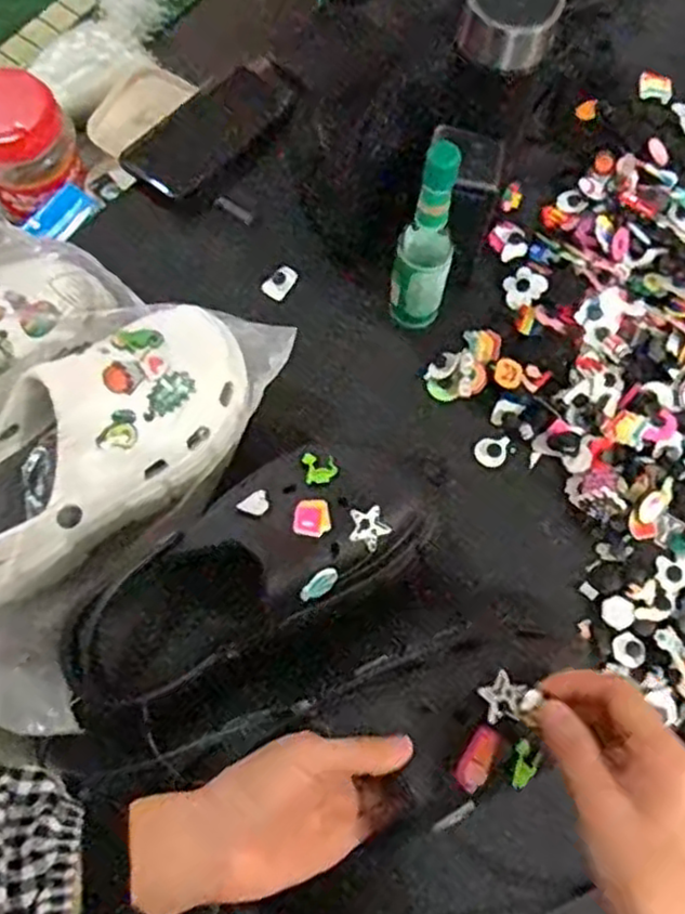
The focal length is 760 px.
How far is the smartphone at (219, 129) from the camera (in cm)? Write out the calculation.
Edge pixels: (146, 184), (285, 71)
Real span across the line of sight ~ 16.2 cm
Apparent span = sqrt((285 - 146)**2 + (184 - 71)**2) = 179 px
Depth = focal length * real span / apparent span = 760 * 16.2 / 179 = 68.8 cm
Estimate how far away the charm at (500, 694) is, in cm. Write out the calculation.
Edge pixels: (476, 691), (532, 691)
Real span across the line of sight ~ 3.1 cm
Apparent span = 532 - 476 = 56 px
Depth = focal length * real span / apparent span = 760 * 3.1 / 56 = 42.1 cm
